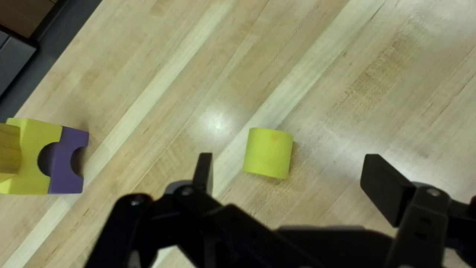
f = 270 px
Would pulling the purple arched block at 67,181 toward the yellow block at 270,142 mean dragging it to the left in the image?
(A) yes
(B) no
(B)
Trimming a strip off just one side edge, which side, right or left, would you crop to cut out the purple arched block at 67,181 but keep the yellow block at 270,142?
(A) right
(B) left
(B)
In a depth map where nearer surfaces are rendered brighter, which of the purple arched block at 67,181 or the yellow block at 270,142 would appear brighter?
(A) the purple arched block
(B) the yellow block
(B)
